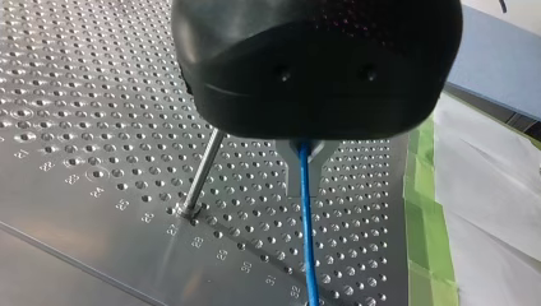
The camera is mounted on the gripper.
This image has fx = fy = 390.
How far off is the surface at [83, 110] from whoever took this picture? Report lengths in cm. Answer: 33.5 centimeters
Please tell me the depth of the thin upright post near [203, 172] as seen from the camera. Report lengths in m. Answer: 0.275 meters
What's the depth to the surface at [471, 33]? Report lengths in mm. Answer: 1056 millimeters
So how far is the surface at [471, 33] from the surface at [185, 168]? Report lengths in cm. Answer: 101.1 centimeters
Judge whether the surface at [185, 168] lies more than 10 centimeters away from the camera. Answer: yes
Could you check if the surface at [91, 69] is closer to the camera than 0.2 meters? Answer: no
